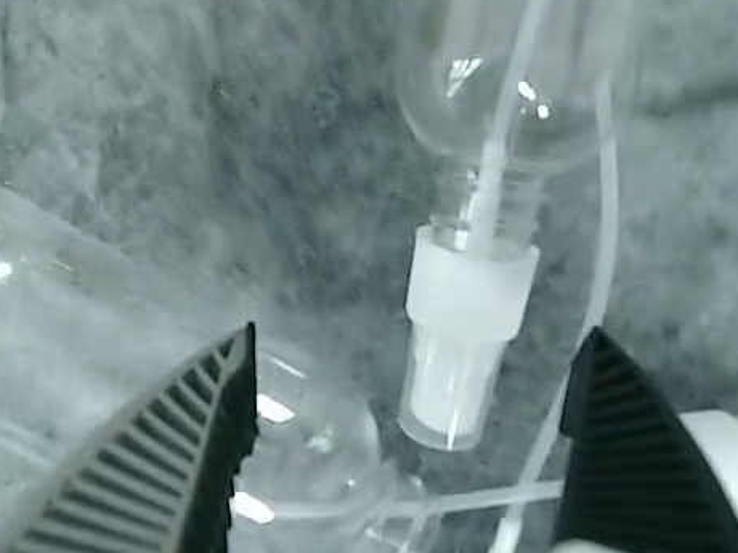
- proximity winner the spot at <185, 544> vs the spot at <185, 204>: the spot at <185, 544>
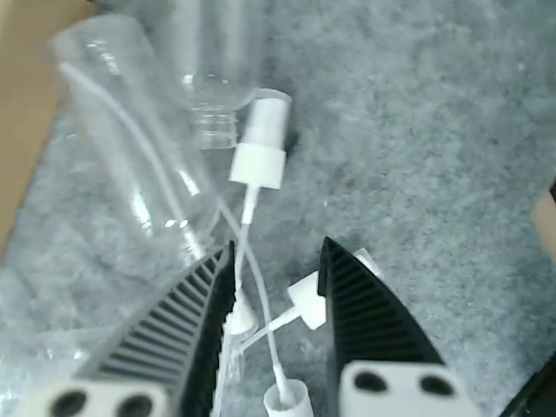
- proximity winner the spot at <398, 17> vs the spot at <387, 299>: the spot at <387, 299>
